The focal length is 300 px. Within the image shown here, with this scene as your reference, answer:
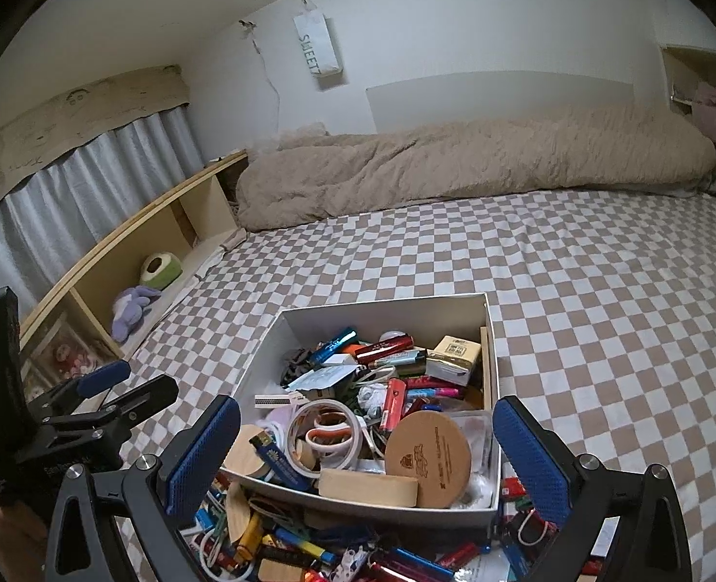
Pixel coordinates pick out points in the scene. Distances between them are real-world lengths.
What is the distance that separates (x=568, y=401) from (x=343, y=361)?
12.22 inches

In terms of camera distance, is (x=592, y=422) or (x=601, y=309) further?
(x=601, y=309)

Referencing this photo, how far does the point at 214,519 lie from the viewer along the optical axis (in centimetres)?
28.4

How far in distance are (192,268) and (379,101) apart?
95.3 centimetres

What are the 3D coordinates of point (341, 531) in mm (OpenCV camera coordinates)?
(-20, 243, 233)

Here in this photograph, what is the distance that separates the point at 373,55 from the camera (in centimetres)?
90.2

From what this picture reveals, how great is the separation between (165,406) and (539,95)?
1.354 meters

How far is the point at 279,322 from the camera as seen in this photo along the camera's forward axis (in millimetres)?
455

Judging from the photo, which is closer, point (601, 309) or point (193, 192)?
point (601, 309)

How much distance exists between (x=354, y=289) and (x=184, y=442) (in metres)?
0.577

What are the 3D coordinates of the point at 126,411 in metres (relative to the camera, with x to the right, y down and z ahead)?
(-0.125, 0.061, 0.114)

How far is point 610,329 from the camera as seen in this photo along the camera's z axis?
1.163 ft

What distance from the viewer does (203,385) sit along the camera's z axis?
52.2 cm

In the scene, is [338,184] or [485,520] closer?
[485,520]

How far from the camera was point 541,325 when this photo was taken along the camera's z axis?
0.419 m

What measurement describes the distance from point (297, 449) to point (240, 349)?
1.138ft

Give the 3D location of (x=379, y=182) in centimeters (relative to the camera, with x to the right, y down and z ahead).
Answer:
(6.7, -36.0, 94.3)

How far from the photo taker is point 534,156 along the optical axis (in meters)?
0.716

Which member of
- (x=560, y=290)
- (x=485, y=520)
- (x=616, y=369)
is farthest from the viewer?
(x=560, y=290)

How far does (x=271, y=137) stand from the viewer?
1138 millimetres

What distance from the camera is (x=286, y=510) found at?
0.276m

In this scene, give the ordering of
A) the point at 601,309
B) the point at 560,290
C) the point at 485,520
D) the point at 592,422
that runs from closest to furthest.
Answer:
the point at 485,520, the point at 592,422, the point at 601,309, the point at 560,290

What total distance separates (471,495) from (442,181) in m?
0.867
